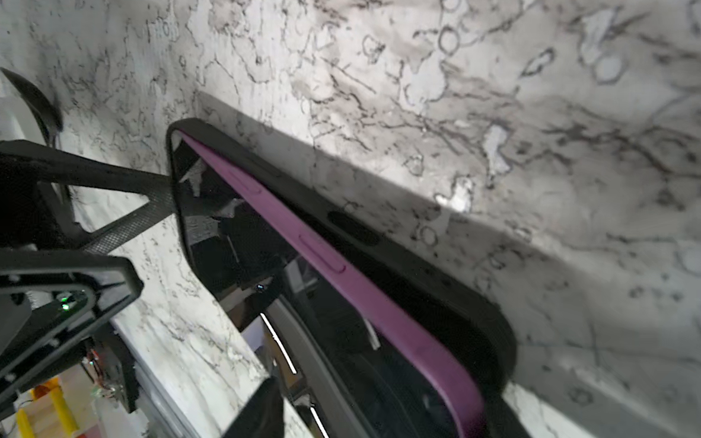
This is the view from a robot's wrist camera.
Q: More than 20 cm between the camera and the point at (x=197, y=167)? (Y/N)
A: N
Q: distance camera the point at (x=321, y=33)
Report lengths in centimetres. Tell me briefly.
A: Approximately 11 cm.
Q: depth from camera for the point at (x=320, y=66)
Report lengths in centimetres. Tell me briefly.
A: Roughly 11 cm.
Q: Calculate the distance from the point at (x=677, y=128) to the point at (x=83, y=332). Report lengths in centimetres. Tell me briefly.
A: roughly 18 cm
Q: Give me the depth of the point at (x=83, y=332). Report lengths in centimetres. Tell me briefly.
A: About 15 cm from the camera.
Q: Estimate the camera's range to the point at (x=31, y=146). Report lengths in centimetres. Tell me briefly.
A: Roughly 19 cm.
